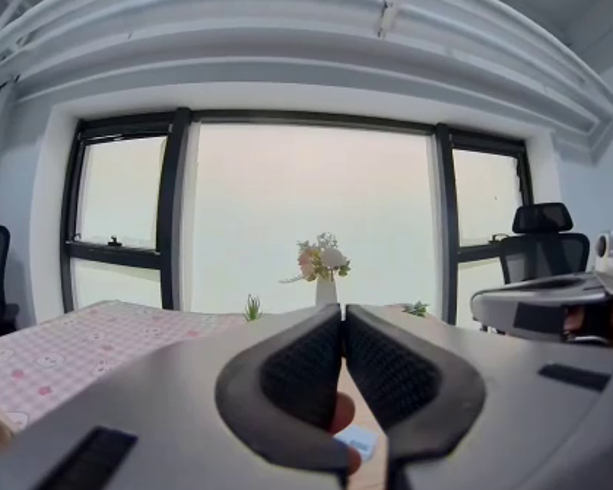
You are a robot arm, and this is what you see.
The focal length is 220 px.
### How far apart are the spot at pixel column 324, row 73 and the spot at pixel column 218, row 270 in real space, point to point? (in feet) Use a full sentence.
The distance of the spot at pixel column 324, row 73 from the spot at pixel column 218, row 270 is about 4.0ft.

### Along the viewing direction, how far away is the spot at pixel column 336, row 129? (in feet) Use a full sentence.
The spot at pixel column 336, row 129 has a depth from the camera of 4.0ft.

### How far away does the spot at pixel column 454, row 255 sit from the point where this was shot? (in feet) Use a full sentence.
In camera coordinates, the spot at pixel column 454, row 255 has a depth of 4.0ft.

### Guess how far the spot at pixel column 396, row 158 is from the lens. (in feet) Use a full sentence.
In this image, the depth of the spot at pixel column 396, row 158 is roughly 4.1ft.

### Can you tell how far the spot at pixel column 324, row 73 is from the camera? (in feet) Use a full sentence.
The camera sees the spot at pixel column 324, row 73 at a depth of 2.9ft.

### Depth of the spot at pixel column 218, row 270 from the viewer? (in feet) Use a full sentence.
The spot at pixel column 218, row 270 sits 4.3ft from the camera.

